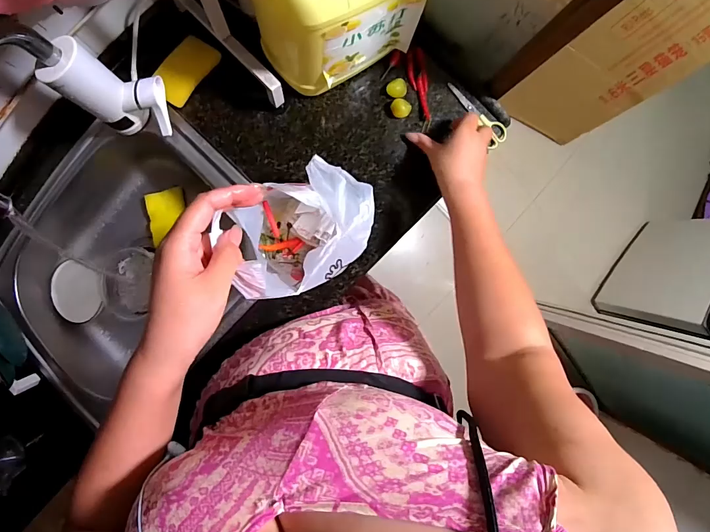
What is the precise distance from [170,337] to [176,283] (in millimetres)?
39

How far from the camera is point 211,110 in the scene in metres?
0.53

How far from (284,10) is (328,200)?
0.20 m

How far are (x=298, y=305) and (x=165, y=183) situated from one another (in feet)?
1.25

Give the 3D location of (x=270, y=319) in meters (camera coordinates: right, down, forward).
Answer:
(-0.115, 0.073, 0.542)

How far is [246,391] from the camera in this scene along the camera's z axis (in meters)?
0.34

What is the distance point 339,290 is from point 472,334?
0.718 feet

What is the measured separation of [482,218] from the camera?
42.4cm

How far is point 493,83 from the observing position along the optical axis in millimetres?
523

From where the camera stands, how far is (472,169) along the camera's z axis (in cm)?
45.9

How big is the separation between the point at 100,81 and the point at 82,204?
0.985ft

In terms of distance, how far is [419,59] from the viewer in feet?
1.77

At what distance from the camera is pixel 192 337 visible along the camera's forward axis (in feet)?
0.88

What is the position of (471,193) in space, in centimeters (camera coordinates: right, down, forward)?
(13.2, -8.2, 44.1)

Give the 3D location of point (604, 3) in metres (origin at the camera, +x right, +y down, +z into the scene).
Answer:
(0.238, -0.245, 0.265)

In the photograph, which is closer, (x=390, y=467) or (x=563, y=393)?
(x=390, y=467)

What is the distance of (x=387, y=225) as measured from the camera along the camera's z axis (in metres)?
0.56

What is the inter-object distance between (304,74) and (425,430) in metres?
0.42

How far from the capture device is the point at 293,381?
1.159 ft
